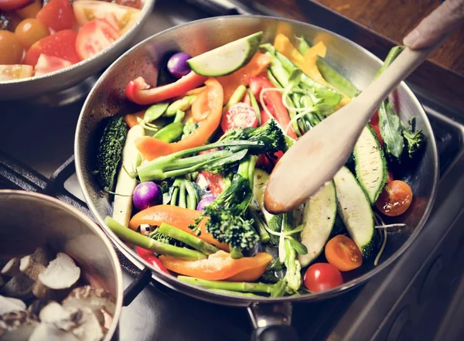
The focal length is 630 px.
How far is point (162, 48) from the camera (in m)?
0.56
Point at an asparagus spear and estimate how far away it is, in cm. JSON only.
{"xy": [151, 243], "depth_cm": 47.0}
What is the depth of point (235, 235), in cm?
46.1
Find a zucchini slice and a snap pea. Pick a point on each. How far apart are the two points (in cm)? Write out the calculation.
Zucchini slice: at (125, 179), depth ≈ 51.8 cm
Snap pea: at (311, 83), depth ≈ 55.9 cm
Difference in the image plane ≈ 17.8 cm
Depth difference = 55.9 - 51.8 = 4.1 cm
Total distance = sqrt(difference in the image plane^2 + depth difference^2) = sqrt(17.8^2 + 4.1^2) = 18.3 cm
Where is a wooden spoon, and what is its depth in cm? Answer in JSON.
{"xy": [332, 139], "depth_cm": 41.9}
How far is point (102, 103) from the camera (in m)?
0.53
